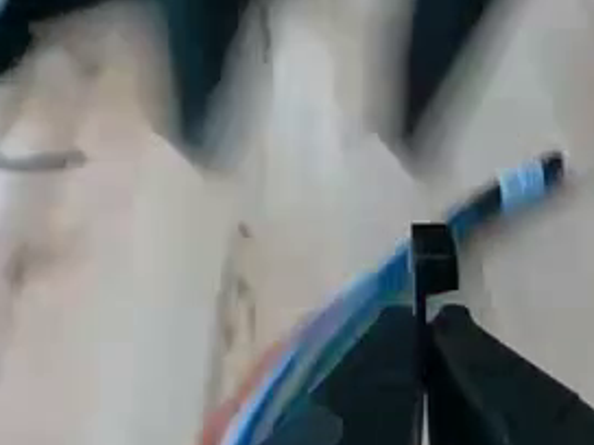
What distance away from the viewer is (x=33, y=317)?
27.6cm

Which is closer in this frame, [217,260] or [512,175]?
[512,175]

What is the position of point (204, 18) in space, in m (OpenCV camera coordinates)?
(-0.014, -0.031, 0.109)

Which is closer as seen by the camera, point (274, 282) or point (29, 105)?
point (274, 282)

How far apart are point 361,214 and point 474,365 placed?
18.2 centimetres

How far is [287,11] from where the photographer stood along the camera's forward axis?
38.4 centimetres

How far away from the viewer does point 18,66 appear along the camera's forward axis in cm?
42.7

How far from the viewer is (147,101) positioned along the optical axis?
360mm

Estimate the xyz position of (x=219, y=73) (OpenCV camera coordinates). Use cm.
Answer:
(-1.2, -2.4, 11.2)

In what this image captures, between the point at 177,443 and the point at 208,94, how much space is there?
14.1cm

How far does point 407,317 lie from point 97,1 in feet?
1.357

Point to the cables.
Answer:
[298,354]

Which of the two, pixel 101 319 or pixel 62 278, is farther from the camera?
pixel 62 278

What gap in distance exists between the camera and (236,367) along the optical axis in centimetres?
23.2

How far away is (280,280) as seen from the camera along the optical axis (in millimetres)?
253

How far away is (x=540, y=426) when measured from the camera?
6.6 centimetres

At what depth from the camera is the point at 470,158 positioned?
26.7 centimetres

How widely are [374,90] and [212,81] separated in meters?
0.212
